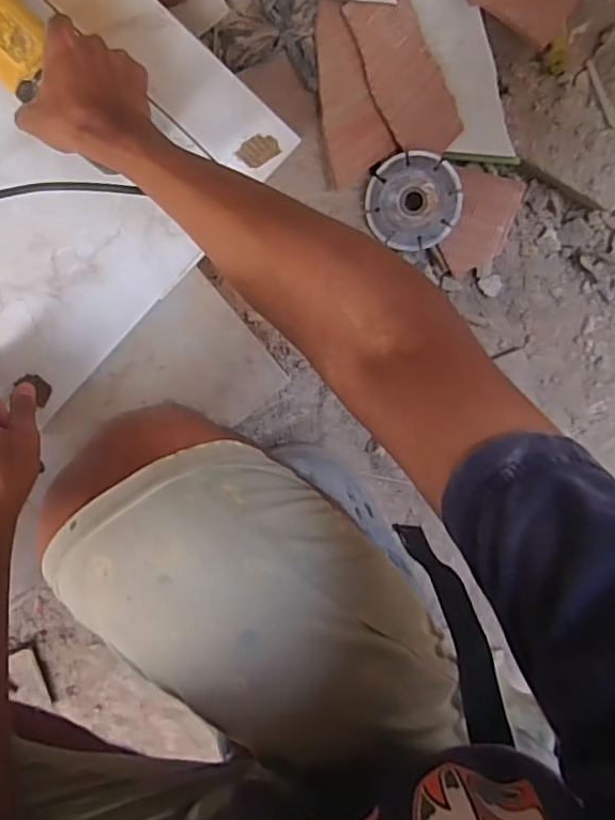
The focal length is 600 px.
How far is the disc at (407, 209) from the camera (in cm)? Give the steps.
Opposite edges: (411, 150), (411, 255)
Physical span ≈ 10.8 cm
Span in the image = 255 − 150 = 105 px
Depth = focal length × physical span / span in the image = 600 × 10.8 / 105 = 61.7 cm
